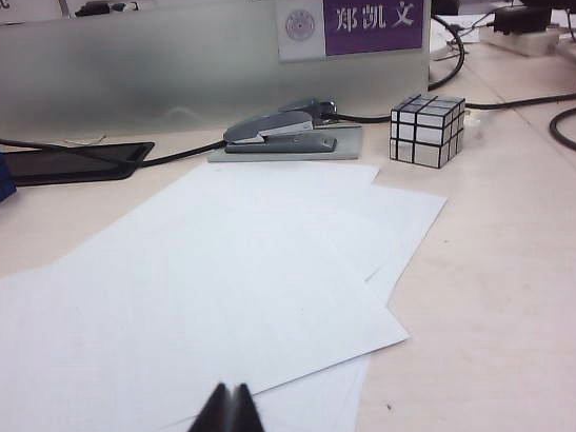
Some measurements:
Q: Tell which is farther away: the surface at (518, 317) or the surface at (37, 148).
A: The surface at (37, 148)
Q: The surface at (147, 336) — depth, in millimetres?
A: 328 mm
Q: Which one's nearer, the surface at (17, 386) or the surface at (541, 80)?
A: The surface at (17, 386)
